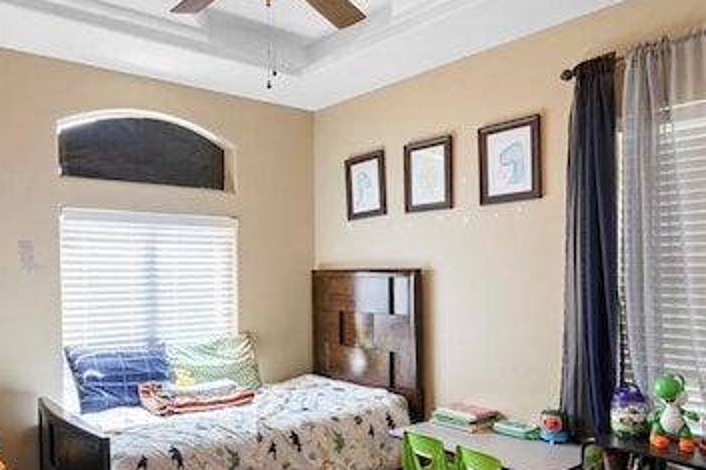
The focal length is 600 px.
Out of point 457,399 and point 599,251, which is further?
point 457,399

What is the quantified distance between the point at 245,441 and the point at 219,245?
1.60 metres

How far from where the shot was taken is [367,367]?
411cm

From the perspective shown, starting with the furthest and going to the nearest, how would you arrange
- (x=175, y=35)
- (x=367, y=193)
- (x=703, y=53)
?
(x=367, y=193)
(x=175, y=35)
(x=703, y=53)

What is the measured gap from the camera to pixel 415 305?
3.79 meters

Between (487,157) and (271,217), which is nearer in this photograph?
(487,157)

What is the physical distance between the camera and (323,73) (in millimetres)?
3836

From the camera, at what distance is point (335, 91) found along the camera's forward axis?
4.23 metres

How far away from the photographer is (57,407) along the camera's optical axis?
2933mm

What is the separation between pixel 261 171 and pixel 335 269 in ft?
2.95

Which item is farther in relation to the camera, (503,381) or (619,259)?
(503,381)

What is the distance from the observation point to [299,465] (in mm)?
3089

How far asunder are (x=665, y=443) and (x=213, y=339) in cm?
267

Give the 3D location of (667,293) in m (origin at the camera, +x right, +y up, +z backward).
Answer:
(1.35, -0.26, -2.79)

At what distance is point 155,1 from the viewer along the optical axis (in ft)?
10.0

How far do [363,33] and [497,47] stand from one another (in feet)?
2.45

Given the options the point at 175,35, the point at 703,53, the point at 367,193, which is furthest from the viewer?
the point at 367,193

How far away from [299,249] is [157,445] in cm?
213

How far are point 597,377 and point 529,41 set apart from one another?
1752 millimetres

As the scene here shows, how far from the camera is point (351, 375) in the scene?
13.8ft

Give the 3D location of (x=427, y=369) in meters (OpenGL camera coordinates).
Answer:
(0.44, -0.84, -3.80)

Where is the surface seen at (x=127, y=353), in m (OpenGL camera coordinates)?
(-1.40, -0.73, -3.55)

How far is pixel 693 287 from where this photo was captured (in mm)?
2719
